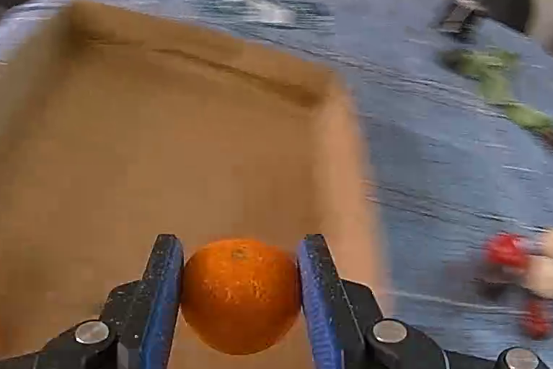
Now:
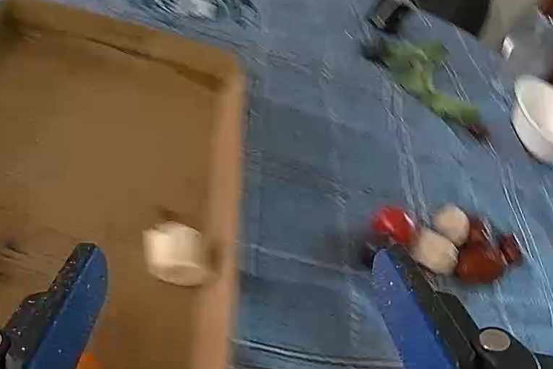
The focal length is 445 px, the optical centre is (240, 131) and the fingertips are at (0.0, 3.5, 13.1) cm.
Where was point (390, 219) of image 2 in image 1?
[503, 246]
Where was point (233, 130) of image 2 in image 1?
[342, 152]
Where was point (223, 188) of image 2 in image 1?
[338, 219]
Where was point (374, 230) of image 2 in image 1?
[486, 259]
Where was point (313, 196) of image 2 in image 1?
[422, 224]
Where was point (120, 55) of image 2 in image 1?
[198, 68]
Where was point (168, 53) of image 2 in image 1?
[255, 65]
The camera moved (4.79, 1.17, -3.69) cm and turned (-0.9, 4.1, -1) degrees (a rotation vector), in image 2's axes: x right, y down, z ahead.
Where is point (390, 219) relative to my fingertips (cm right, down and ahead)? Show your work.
Same point in image 1: (503, 246)
Lens distortion: too large to triangulate
Depth by eye ≈ 29.4 cm
Right of the camera ≈ 10.5 cm
Down from the camera ≈ 6.2 cm
From the fingertips = (right, down, depth) - fingertips = (10.5, 6.2, 29.4) - (0.0, 3.5, 13.1) = (10.5, 2.7, 16.3) cm
Between the fingers? no
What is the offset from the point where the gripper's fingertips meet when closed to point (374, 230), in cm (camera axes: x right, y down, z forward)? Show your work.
Same point in image 1: (486, 259)
Lens distortion: too large to triangulate
Depth by eye ≈ 29.7 cm
Right of the camera ≈ 9.4 cm
Down from the camera ≈ 7.0 cm
From the fingertips = (right, down, depth) - fingertips = (9.4, 7.0, 29.7) - (0.0, 3.5, 13.1) = (9.4, 3.5, 16.6) cm
Between the fingers? no
